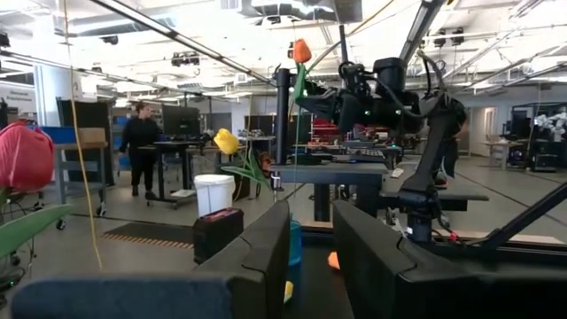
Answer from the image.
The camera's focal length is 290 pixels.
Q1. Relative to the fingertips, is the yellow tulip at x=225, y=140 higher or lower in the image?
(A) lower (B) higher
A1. (B) higher

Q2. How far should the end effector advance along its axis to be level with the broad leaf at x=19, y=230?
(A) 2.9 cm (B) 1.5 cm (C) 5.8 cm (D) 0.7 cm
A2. (C) 5.8 cm

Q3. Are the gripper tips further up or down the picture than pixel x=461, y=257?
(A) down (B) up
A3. (B) up

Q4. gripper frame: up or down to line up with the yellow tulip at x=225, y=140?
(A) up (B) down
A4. (B) down

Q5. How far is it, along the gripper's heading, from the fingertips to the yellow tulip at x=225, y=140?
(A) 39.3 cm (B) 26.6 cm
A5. (A) 39.3 cm

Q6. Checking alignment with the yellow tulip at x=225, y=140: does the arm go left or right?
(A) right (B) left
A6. (B) left

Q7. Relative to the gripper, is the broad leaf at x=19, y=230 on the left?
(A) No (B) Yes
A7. (B) Yes

